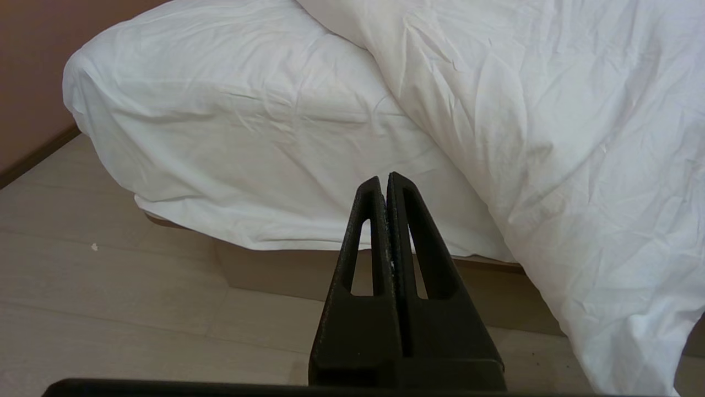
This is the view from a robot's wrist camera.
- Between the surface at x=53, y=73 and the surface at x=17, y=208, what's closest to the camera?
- the surface at x=17, y=208
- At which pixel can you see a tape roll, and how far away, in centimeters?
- tape roll not visible
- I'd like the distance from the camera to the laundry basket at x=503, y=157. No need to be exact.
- not found
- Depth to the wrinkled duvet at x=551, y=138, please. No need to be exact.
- about 35 centimeters
